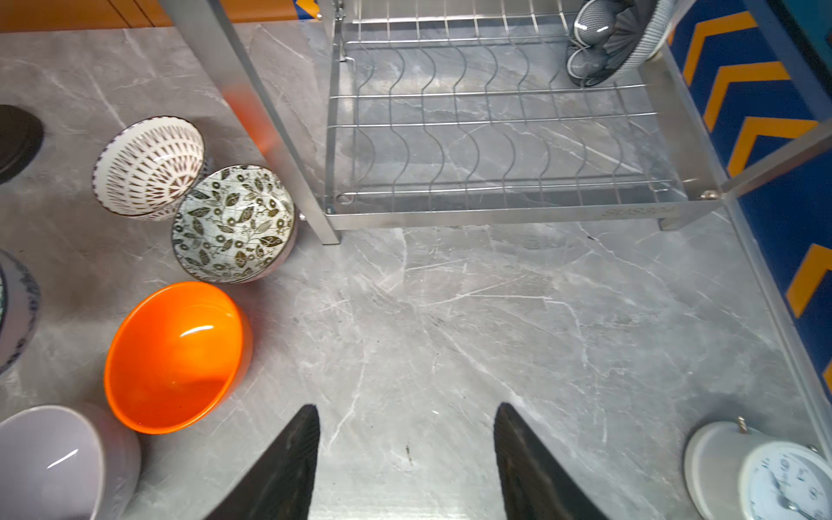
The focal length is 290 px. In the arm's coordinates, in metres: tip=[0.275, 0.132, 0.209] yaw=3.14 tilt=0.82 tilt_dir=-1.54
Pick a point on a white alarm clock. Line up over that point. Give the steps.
White alarm clock: at (752, 475)
Where the gripper would land: (416, 387)
Error right in the picture ≈ 0.248 m
Error up in the picture ≈ -0.052 m
Picture right, in the arm's axes = (cos(yaw), sin(yaw)) = (cos(3.14), sin(3.14)) = (-1.000, 0.002)
Picture up, in the arm's axes = (-sin(yaw), cos(yaw)) = (-0.002, -1.000)
Move = error right · picture right + error up · picture up = 0.248 · (-1.000, 0.002) + (-0.052) · (-0.002, -1.000) = (-0.248, 0.052) m
Goal = tip + move = (0.275, 0.132) + (-0.248, 0.052) = (0.027, 0.184) m
Length of the move = √((-0.248)² + 0.052²) = 0.253 m
Lined up already (within 0.02 m)? 0.253 ≥ 0.02, so no
